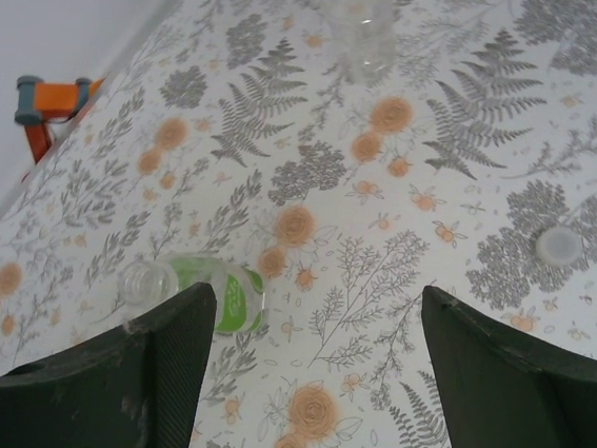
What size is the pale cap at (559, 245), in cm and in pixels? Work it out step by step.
Actual size: about 3.4 cm
Opposite edges: (559, 226), (559, 267)
Size in pixels = 267 - 226 = 41 px
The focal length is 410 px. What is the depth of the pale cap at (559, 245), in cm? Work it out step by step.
Depth = focal length * actual size / size in pixels = 410 * 3.4 / 41 = 34.0 cm
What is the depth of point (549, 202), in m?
0.354
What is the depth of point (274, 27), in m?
0.475
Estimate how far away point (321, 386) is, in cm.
36.8
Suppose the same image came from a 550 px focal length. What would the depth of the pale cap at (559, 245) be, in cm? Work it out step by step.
Depth = focal length * actual size / size in pixels = 550 * 3.4 / 41 = 45.6 cm
